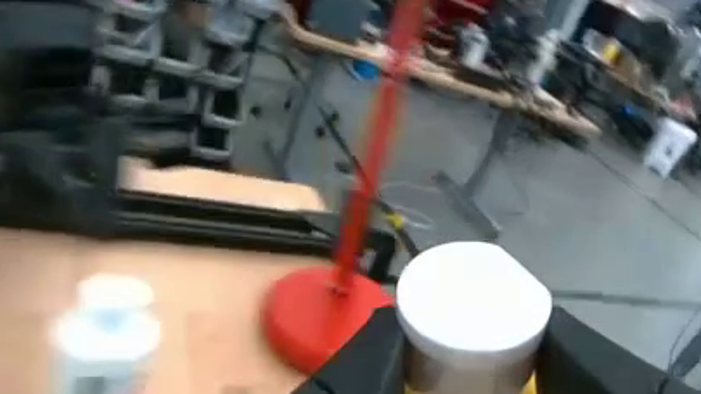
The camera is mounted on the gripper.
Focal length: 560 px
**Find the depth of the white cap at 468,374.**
The depth is 3.4 in.

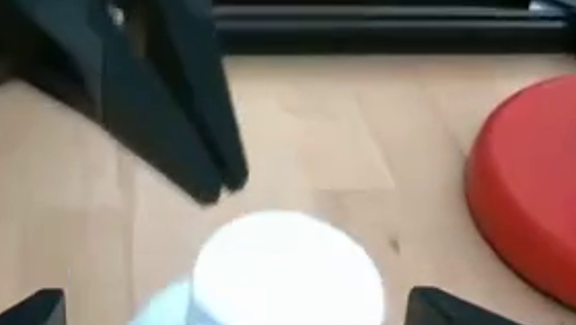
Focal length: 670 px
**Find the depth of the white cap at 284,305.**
The depth is 3.5 in.

